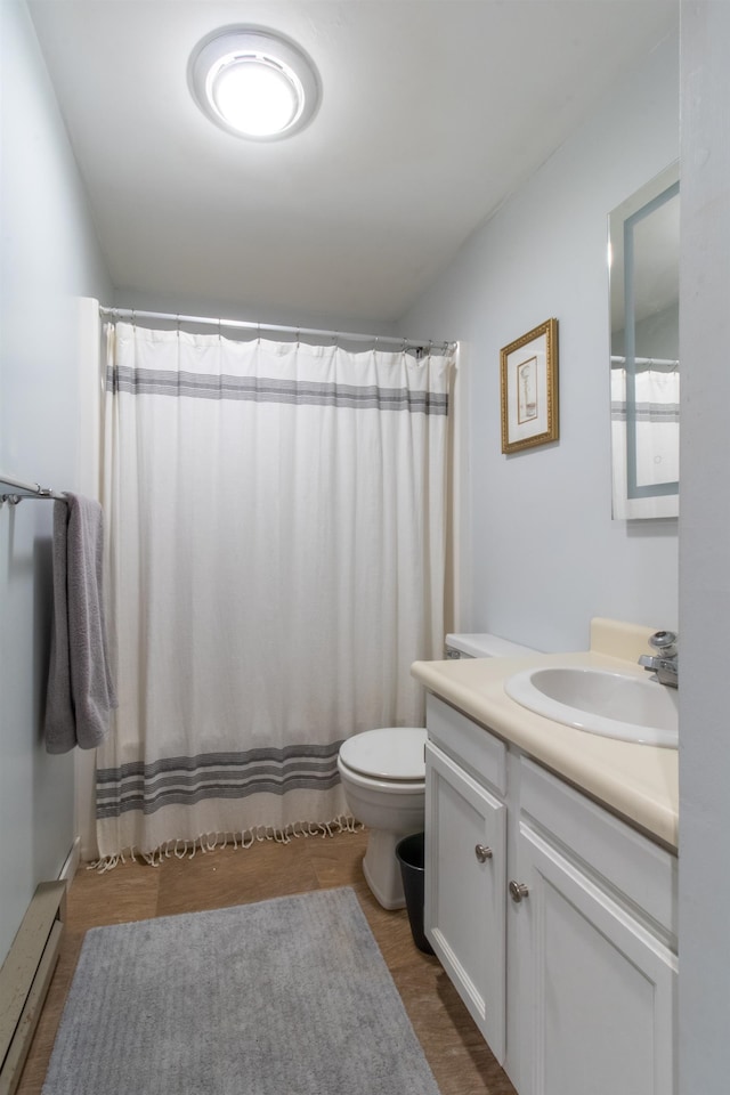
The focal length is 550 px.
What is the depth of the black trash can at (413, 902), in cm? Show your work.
Opposite edges: (410, 835), (419, 951)
Actual size ≈ 33.3 cm
Apparent size = sqrt((419 - 410)^2 + (951 - 835)^2) = 116 px
Depth = focal length * actual size / apparent size = 550 * 33.3 / 116 = 157.9 cm
